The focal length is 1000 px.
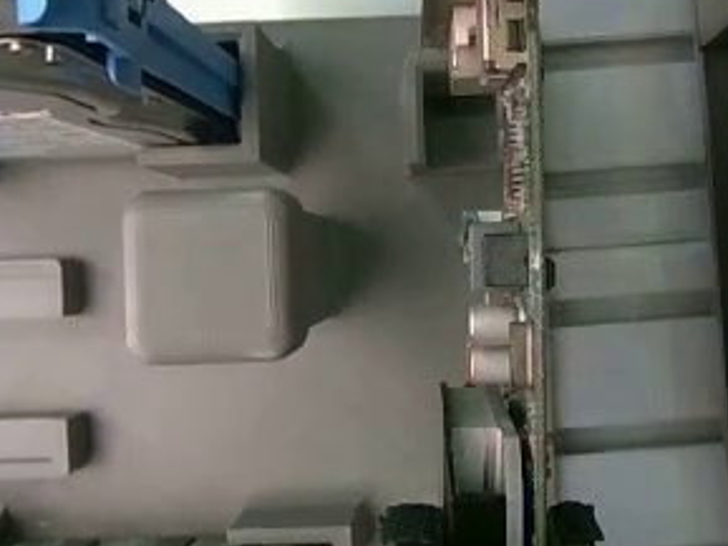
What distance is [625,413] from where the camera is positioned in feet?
0.994

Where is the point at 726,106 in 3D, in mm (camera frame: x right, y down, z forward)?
(107, -49, 283)

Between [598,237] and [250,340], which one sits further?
[598,237]

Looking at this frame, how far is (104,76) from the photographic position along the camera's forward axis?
0.183 metres

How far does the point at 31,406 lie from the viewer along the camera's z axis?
1.035 ft

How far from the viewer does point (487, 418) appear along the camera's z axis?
150mm

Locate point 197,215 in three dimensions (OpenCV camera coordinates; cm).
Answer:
(-2.8, -1.0, 16.9)

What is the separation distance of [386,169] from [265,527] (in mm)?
111

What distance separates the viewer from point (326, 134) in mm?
306

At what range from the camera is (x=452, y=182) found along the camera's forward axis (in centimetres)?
30.3

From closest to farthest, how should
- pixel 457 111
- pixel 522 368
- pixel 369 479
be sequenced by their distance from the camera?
1. pixel 522 368
2. pixel 457 111
3. pixel 369 479

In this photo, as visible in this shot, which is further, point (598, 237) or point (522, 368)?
point (598, 237)

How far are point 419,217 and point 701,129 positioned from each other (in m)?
0.091

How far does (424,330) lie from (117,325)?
0.095 metres

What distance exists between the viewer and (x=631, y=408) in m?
0.303

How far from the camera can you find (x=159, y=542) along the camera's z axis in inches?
12.09
